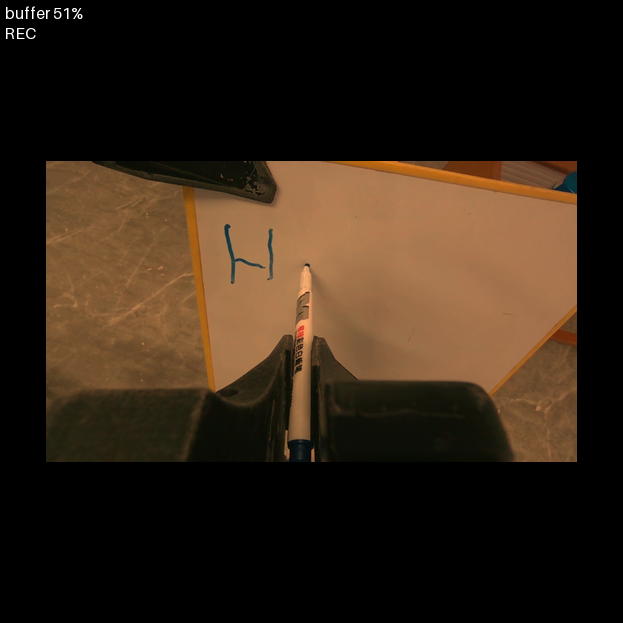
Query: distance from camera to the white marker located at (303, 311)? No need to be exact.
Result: Maybe 161 millimeters.
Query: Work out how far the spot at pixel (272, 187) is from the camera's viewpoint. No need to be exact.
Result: The spot at pixel (272, 187) sits about 166 millimeters away.
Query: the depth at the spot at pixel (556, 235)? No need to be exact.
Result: Depth: 208 millimeters.
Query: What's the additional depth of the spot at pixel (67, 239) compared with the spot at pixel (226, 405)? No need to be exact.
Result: 308 millimeters.
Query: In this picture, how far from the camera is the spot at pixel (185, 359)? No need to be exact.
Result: I'd say 344 millimeters.
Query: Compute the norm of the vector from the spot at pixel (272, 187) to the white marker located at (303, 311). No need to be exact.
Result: About 79 millimeters.
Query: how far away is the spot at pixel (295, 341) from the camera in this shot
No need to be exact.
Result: Approximately 147 millimeters.
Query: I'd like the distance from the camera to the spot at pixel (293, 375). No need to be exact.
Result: 127 millimeters from the camera.
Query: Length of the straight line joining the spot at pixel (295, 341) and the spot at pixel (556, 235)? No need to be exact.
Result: It comes to 221 millimeters.
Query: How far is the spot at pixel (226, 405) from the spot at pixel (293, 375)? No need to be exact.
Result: approx 85 millimeters
